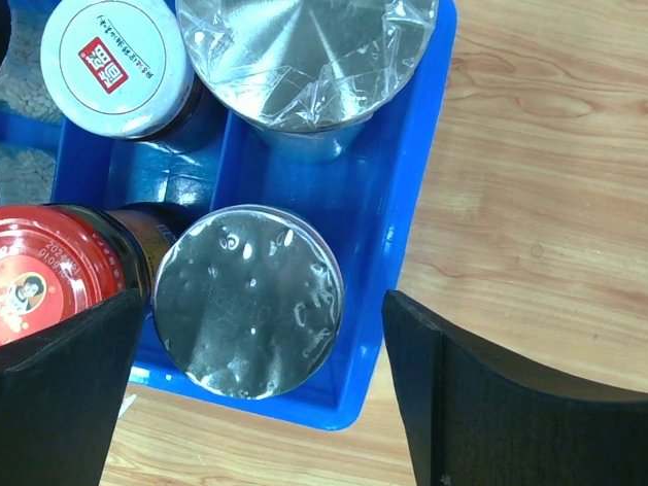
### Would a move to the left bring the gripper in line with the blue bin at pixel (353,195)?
no

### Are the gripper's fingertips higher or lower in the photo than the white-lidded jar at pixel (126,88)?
The gripper's fingertips are lower in the photo.

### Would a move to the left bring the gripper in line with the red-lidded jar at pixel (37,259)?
yes

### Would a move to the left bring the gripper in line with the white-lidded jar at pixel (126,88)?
yes

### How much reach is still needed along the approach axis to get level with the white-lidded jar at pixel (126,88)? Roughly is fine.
Approx. 8 centimeters.

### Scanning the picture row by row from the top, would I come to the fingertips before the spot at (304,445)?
Yes.

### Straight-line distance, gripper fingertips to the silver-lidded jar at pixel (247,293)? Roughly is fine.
Close to 2 centimeters.

